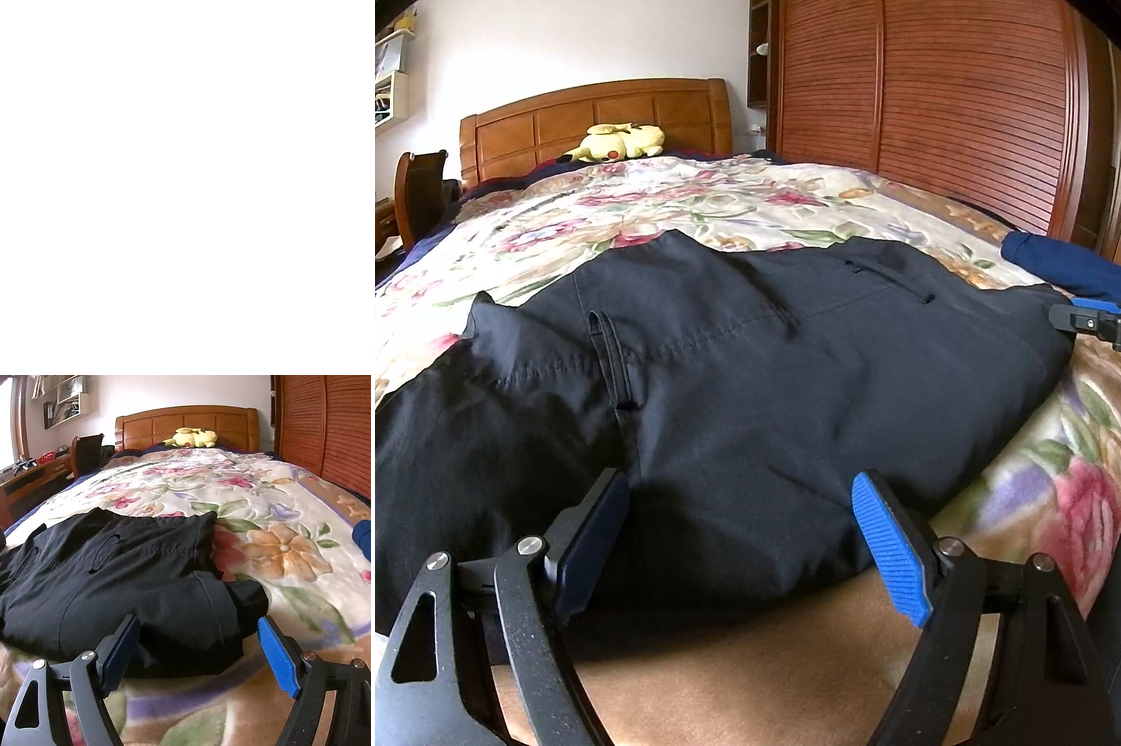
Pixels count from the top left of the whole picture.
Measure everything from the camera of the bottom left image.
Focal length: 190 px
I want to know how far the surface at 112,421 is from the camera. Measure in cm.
Somewhere near 156.5 centimetres.
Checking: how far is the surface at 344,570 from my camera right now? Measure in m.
Close to 0.212 metres.
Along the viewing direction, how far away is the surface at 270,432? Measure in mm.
It's 1470 millimetres away.
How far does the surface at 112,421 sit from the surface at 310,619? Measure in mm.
Close to 2267 millimetres.
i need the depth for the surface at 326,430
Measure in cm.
The surface at 326,430 sits about 55.5 centimetres away.
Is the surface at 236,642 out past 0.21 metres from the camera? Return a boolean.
False
